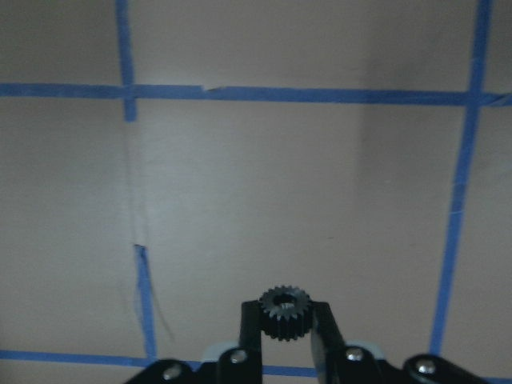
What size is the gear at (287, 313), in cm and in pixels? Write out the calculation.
Real span ≈ 1.9 cm
Edge pixels: (262, 313), (311, 313)
Span in the image = 311 - 262 = 49 px
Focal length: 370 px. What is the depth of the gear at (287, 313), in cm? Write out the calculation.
Depth = focal length · real span / span in the image = 370 · 1.9 / 49 = 14.3 cm
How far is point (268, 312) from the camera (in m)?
0.144
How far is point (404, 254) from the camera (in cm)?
29.5
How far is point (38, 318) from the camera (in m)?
0.334
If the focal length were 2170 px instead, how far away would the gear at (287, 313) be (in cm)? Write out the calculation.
Depth = focal length · real span / span in the image = 2170 · 1.9 / 49 = 84.1 cm
